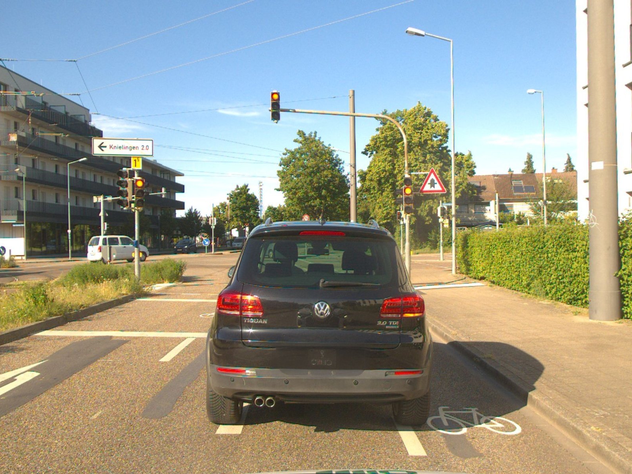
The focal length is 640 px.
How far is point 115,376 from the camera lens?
7028mm

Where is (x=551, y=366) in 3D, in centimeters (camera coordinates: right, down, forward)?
(265, 139, 712)

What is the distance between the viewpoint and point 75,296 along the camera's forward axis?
44.8 ft

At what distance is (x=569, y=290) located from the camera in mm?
13196

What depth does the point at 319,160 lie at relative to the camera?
2647 inches

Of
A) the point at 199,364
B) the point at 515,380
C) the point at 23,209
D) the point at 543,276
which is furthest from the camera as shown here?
the point at 23,209

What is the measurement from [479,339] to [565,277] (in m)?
4.99

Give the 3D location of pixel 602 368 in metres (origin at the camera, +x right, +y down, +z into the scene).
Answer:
(3.11, 1.37, 6.86)

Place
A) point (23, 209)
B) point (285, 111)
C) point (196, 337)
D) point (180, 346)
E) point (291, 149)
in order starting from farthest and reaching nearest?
point (291, 149) → point (23, 209) → point (285, 111) → point (196, 337) → point (180, 346)

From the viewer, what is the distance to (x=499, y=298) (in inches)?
576

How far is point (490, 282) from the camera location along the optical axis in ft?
60.9

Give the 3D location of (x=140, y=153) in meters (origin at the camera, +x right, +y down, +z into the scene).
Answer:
(-5.30, -2.41, 19.41)

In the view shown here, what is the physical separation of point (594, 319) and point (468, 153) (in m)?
41.7

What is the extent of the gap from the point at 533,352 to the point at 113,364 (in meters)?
5.19

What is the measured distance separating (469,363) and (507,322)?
290cm

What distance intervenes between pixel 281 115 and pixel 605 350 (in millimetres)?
13362

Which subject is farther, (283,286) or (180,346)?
(180,346)

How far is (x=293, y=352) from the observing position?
188 inches

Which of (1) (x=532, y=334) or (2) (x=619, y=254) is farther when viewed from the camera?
(2) (x=619, y=254)

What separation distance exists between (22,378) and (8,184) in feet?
187

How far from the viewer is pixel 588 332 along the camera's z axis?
30.6 feet

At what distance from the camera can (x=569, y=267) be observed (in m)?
13.1

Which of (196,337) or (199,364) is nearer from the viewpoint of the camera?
(199,364)
